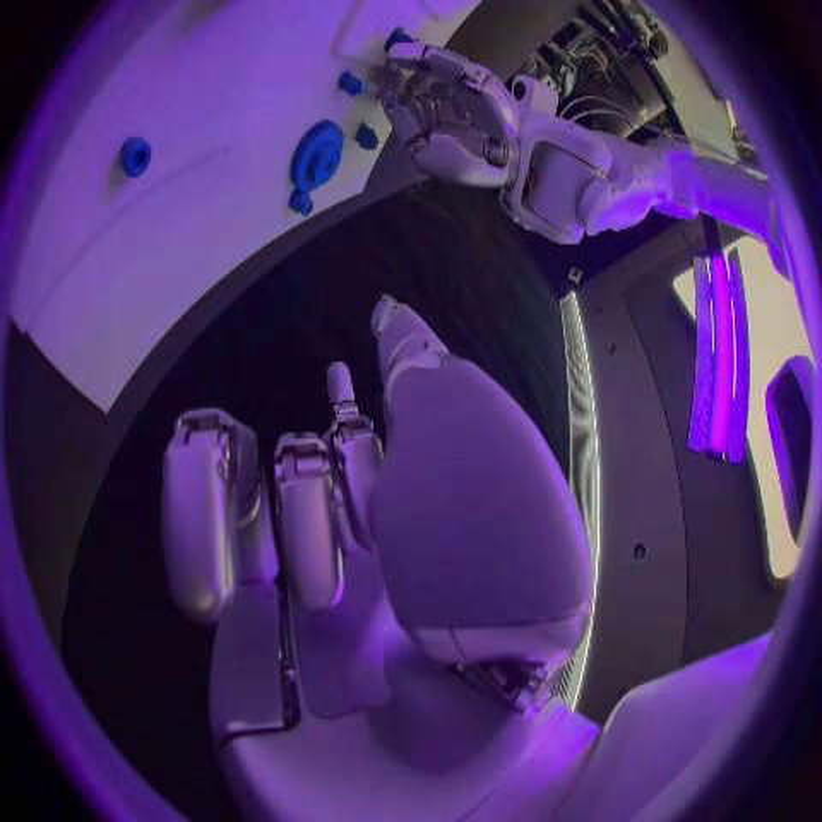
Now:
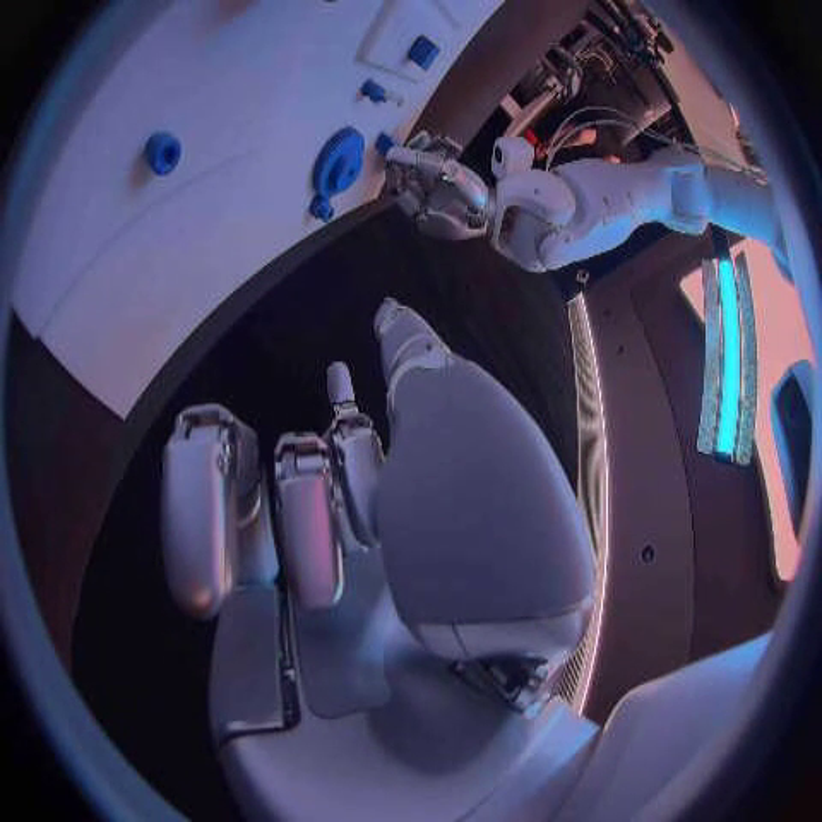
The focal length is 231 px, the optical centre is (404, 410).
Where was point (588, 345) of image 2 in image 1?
[580, 342]
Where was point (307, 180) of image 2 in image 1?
[285, 174]
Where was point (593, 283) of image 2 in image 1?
[585, 282]
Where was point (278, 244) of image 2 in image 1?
[257, 239]
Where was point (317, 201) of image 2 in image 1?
[296, 195]
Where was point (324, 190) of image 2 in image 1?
[303, 185]
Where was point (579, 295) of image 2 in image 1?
[571, 294]
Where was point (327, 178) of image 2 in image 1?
[306, 172]
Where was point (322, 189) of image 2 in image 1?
[301, 183]
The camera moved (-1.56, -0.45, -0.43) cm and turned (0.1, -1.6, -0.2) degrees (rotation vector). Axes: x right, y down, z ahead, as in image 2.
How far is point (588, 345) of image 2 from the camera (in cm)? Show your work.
In image 1: (580, 342)
Lens distortion: too large to triangulate
Depth ≈ 155.8 cm
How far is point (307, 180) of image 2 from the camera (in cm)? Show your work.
In image 1: (285, 174)
Lens distortion: too large to triangulate
Depth ≈ 16.1 cm
